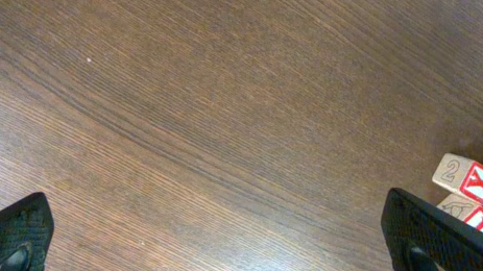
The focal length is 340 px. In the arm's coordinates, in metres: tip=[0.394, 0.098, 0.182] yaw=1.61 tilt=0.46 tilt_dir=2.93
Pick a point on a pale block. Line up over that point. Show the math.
Pale block: pixel (461, 176)
Where the gripper would land: (190, 127)
Error right in the image ≈ 0.232 m
Error up in the image ≈ -0.041 m
Image right, in the arm's axes = (cos(yaw), sin(yaw)) = (cos(1.61), sin(1.61)) = (-0.039, 0.999)
Image up, in the arm's axes = (-sin(yaw), cos(yaw)) = (-0.999, -0.039)
Move = error right × image right + error up × image up = 0.232 × (-0.039, 0.999) + (-0.041) × (-0.999, -0.039) = (0.032, 0.233) m
Target = tip + move = (0.394, 0.098) + (0.032, 0.233) = (0.426, 0.331) m
Length of the move = √(0.032² + 0.233²) = 0.235 m
Lined up before the move (within 0.02 m)? 0.235 ≥ 0.02, so no
